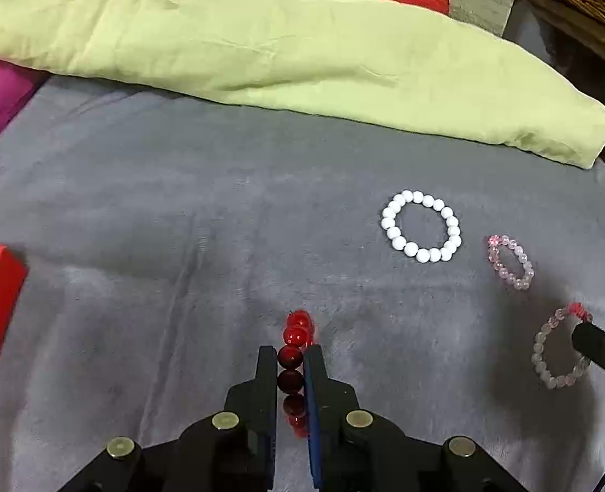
Guess how far point (138, 325) is from the lens. Report lengths in cm. Roughly is fine.
17 cm

If I drew a straight line from point (138, 325) to point (523, 360), how long would it be (cm)? Roughly is fine.
24 cm

Give the depth of point (184, 220) relative to the camera. Report lengths in cm. Roughly is fine.
22 cm

I want to know how far point (409, 473) is from point (292, 239). Report lengths in cm. Roughly is fine.
17 cm

I want the one farther from the camera, point (326, 185) or point (523, 360).
point (326, 185)

Point (409, 473) nearer to the lens than point (150, 175)?
yes

how far away is point (292, 239) from the camera in this shot
Report lengths in cm. Roughly is fine.
22 cm

